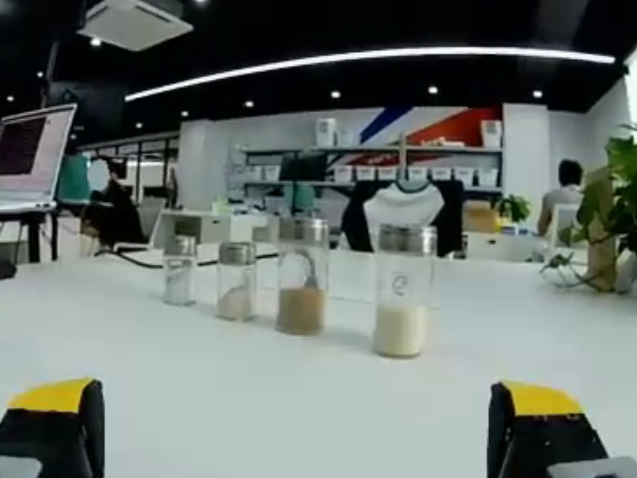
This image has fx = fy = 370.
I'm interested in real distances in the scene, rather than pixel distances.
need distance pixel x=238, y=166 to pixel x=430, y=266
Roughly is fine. About 5.7 m apart.
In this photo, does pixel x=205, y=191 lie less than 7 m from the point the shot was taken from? Yep.
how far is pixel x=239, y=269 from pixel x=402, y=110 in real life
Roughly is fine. About 5.4 m, straight-line.
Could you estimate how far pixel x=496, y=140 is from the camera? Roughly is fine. Depth: 4.5 m.
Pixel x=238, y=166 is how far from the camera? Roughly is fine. That's 5.7 m.
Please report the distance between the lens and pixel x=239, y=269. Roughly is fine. Somewhere near 0.4 m.
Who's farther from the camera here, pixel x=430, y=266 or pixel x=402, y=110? Pixel x=402, y=110 is farther.
